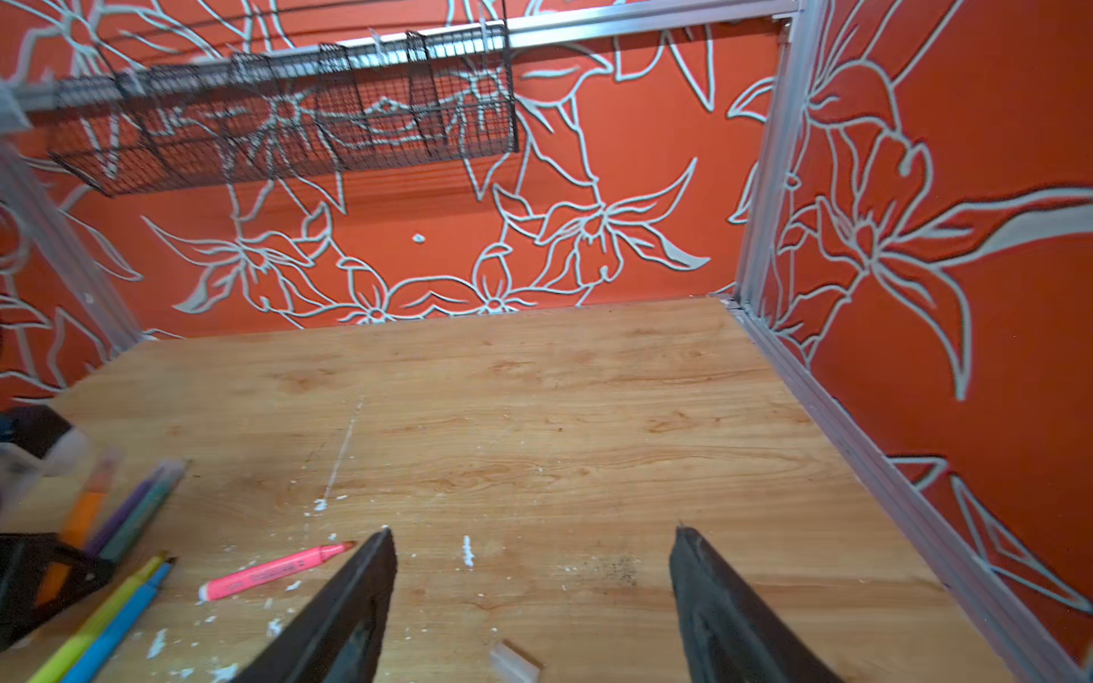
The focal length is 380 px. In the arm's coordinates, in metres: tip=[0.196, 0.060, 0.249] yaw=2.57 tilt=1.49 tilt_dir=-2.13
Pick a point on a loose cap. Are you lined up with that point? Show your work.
Loose cap: at (514, 659)
Where the gripper would land if it went straight down: below the image
Offset right in the image ~ -0.044 m
Offset up in the image ~ 0.066 m
Image right, in the arm's axes = (cos(yaw), sin(yaw)) = (cos(2.57), sin(2.57)) = (-0.841, 0.541)
Image up, in the arm's axes = (-sin(yaw), cos(yaw)) = (-0.541, -0.841)
Move = offset right * image right + offset up * image up = -0.044 * (-0.841, 0.541) + 0.066 * (-0.541, -0.841) = (0.001, -0.079) m
New position = tip + move = (0.196, 0.060) + (0.001, -0.079) = (0.197, -0.019) m
Length of the move = sqrt(0.001**2 + (-0.079)**2) = 0.079 m
Lined up (within 0.02 m)? 0.079 >= 0.02, so no
